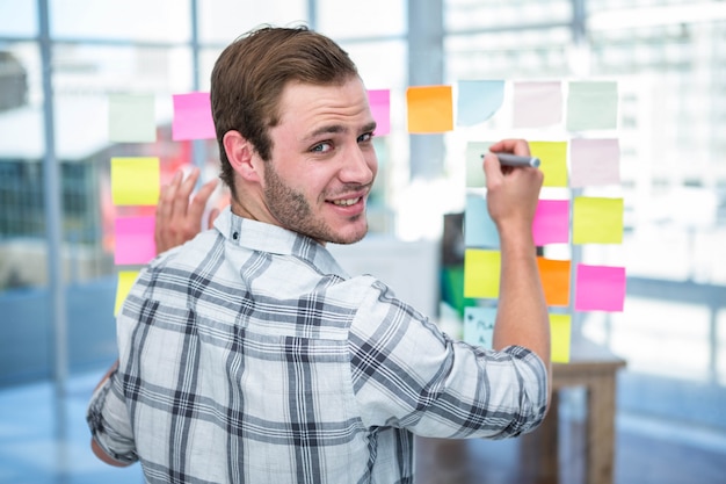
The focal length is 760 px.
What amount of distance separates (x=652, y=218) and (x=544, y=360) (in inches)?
124

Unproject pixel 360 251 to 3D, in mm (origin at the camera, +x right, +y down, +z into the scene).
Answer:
(-8, 26, 2168)

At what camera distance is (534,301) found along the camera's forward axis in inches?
38.7

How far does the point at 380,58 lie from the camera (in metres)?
3.79

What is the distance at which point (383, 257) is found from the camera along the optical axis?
2207 millimetres

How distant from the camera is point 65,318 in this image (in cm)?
386

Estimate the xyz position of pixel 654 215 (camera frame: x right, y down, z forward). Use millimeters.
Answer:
(1465, -134, 3828)

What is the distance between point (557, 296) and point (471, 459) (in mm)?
2256

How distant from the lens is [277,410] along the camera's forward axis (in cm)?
84

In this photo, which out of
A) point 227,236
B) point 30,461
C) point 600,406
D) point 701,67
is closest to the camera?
point 227,236

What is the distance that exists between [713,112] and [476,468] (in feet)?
6.75

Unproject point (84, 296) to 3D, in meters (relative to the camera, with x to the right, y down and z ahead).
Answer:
(-1.53, 0.30, 4.18)

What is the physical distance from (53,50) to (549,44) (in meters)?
2.35

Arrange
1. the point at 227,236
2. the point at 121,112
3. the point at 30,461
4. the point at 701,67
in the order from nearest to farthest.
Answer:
the point at 227,236
the point at 121,112
the point at 30,461
the point at 701,67

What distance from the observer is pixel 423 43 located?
3578 millimetres

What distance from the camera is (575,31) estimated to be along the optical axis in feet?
12.7

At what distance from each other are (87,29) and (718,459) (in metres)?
3.35

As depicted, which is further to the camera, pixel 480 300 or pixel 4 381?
pixel 4 381

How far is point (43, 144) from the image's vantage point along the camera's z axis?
369 cm

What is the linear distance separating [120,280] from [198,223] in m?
0.19

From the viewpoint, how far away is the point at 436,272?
2.31m

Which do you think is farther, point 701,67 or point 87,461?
point 701,67
